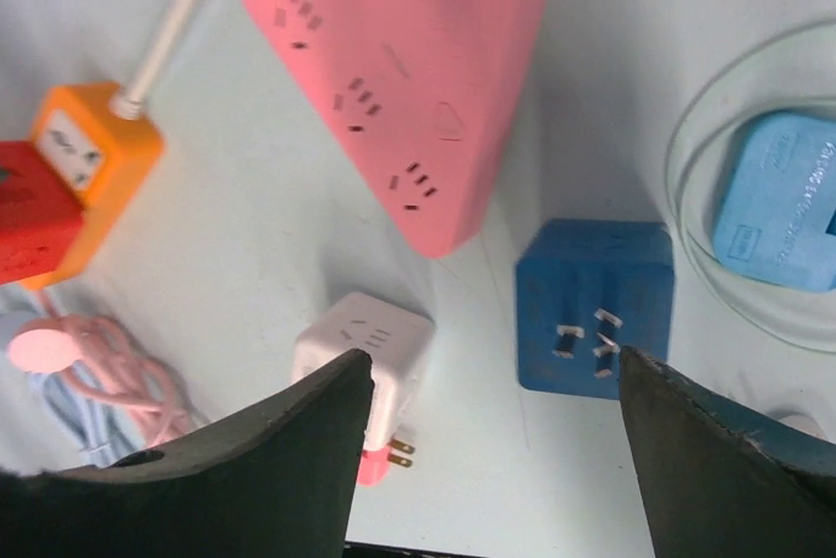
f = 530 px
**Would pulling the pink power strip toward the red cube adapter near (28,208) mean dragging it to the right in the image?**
no

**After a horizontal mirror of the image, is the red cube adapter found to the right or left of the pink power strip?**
right

